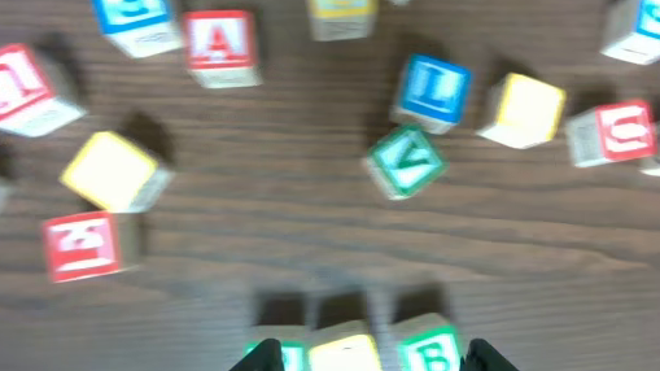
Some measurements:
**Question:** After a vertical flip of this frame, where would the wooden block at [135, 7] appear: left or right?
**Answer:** left

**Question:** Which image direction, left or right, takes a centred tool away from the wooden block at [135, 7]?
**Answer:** right

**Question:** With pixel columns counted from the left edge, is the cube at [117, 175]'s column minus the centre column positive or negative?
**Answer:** negative

